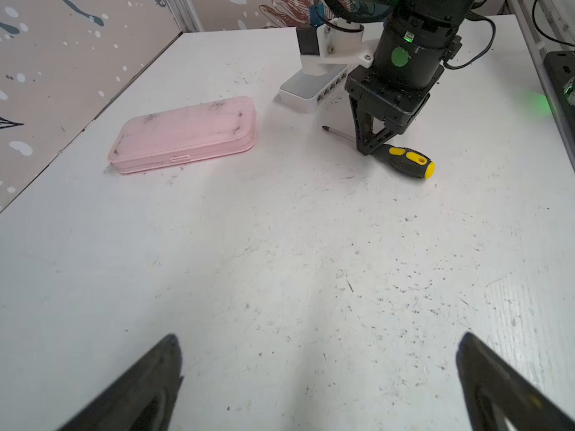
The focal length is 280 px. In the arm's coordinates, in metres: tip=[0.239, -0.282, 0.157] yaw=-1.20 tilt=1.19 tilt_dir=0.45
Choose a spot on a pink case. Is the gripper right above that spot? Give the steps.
Pink case: at (183, 134)
Where the gripper would land: (351, 400)
Error right in the picture ≈ -0.199 m
Error up in the picture ≈ 0.277 m
Picture right, in the arm's axes = (cos(yaw), sin(yaw)) = (cos(-1.20), sin(-1.20)) = (0.362, -0.932)
Picture up, in the arm's axes = (-sin(yaw), cos(yaw)) = (0.932, 0.362)
Move = error right × picture right + error up × picture up = -0.199 × (0.362, -0.932) + 0.277 × (0.932, 0.362) = (0.186, 0.286) m
Goal = tip + move = (0.239, -0.282) + (0.186, 0.286) = (0.425, 0.004) m
Distance to move = √(0.186² + 0.286²) = 0.341 m
Lined up (within 0.02 m)? 0.341 ≥ 0.02, so no
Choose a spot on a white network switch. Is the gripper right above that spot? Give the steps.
White network switch: at (314, 91)
Where the gripper would land: (351, 400)
Error right in the picture ≈ -0.020 m
Error up in the picture ≈ 0.341 m
Picture right, in the arm's axes = (cos(yaw), sin(yaw)) = (cos(-1.20), sin(-1.20)) = (0.362, -0.932)
Picture up, in the arm's axes = (-sin(yaw), cos(yaw)) = (0.932, 0.362)
Move = error right × picture right + error up × picture up = -0.020 × (0.362, -0.932) + 0.341 × (0.932, 0.362) = (0.311, 0.142) m
Goal = tip + move = (0.239, -0.282) + (0.311, 0.142) = (0.550, -0.140) m
Distance to move = √(0.311² + 0.142²) = 0.342 m
Lined up (within 0.02 m)? 0.342 ≥ 0.02, so no
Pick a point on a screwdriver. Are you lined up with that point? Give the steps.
Screwdriver: at (406, 162)
Where the gripper would land: (351, 400)
Error right in the picture ≈ 0.080 m
Error up in the picture ≈ 0.194 m
Picture right, in the arm's axes = (cos(yaw), sin(yaw)) = (cos(-1.20), sin(-1.20)) = (0.362, -0.932)
Picture up, in the arm's axes = (-sin(yaw), cos(yaw)) = (0.932, 0.362)
Move = error right × picture right + error up × picture up = 0.080 × (0.362, -0.932) + 0.194 × (0.932, 0.362) = (0.210, -0.004) m
Goal = tip + move = (0.239, -0.282) + (0.210, -0.004) = (0.449, -0.286) m
Distance to move = √(0.210² + (-0.004)²) = 0.210 m
Lined up (within 0.02 m)? 0.210 ≥ 0.02, so no
